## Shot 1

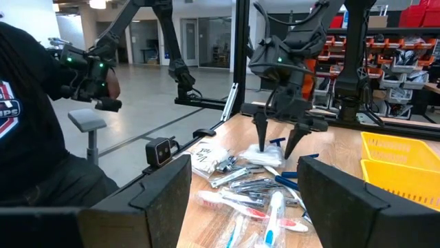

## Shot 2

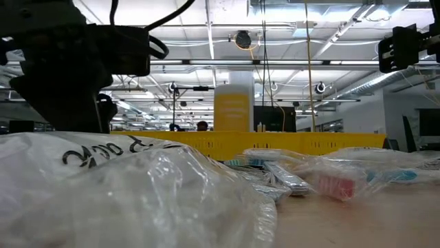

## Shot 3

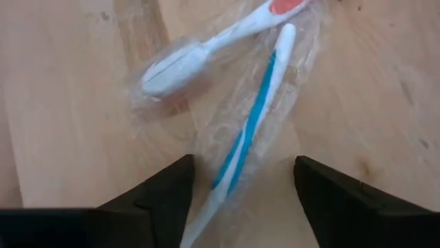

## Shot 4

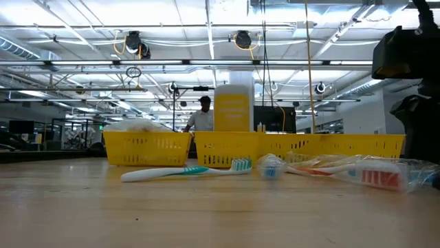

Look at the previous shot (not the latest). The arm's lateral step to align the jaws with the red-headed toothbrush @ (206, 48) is 1.6cm left.
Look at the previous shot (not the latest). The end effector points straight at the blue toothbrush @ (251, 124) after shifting 0.0cm right and 2.8cm up.
